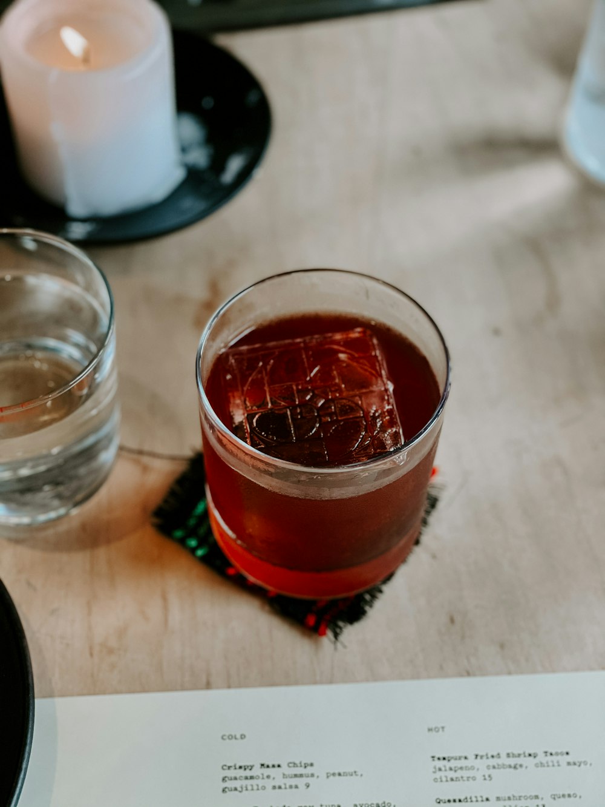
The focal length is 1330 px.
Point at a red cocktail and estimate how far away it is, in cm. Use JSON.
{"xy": [319, 429], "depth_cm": 44.5}
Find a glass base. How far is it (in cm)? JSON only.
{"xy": [308, 579], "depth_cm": 47.1}
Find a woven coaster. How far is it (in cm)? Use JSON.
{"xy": [203, 548], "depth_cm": 50.0}
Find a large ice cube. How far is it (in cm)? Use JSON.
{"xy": [314, 399], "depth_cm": 45.2}
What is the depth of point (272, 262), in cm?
59.9
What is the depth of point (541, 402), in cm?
54.8
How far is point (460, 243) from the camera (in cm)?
60.9
